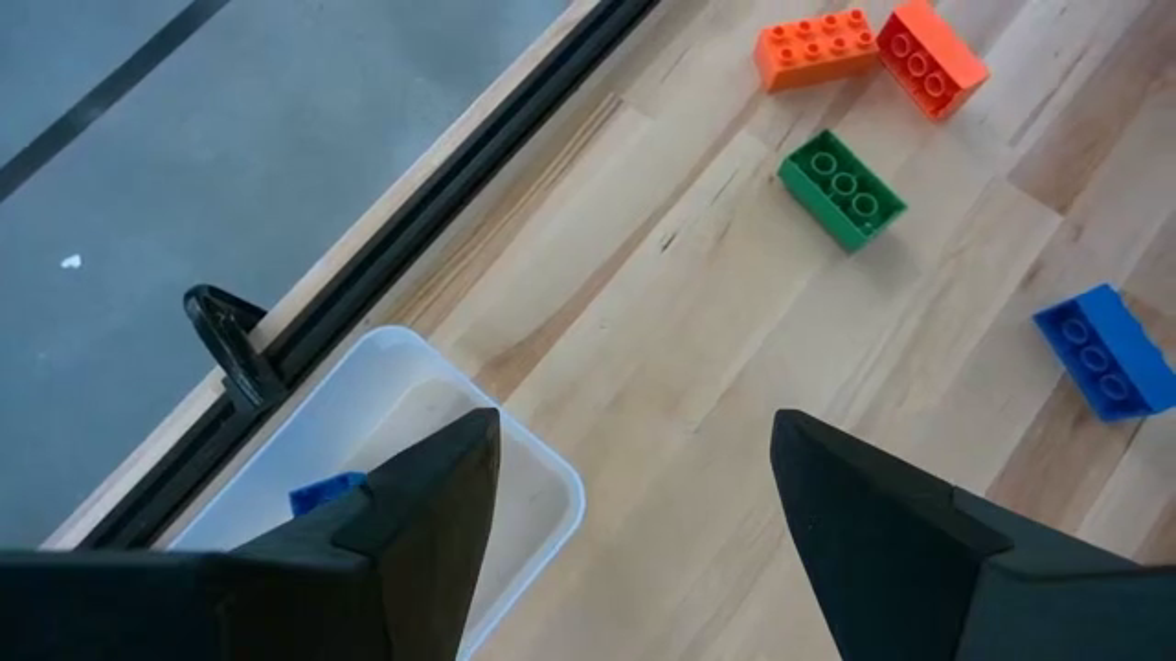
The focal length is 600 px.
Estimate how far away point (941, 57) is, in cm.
33.6
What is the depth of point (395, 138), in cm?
134.5
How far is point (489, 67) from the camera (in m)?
1.39
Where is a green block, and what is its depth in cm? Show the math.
Position in the image: (835, 186)
Edge pixels: (797, 149), (879, 230)
Apparent size = √((879 − 797)² + (230 − 149)²) = 115 px
True size ≈ 6.4 cm
Distance = focal length × true size ÷ apparent size = 600 × 6.4 ÷ 115 = 33.4 cm
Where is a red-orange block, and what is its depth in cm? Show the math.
Position in the image: (818, 48)
Edge pixels: (755, 62), (874, 38)
Apparent size = √((874 − 755)² + (62 − 38)²) = 121 px
True size ≈ 6.9 cm
Distance = focal length × true size ÷ apparent size = 600 × 6.9 ÷ 121 = 34.2 cm
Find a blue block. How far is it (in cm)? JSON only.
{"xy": [1105, 347], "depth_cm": 29.2}
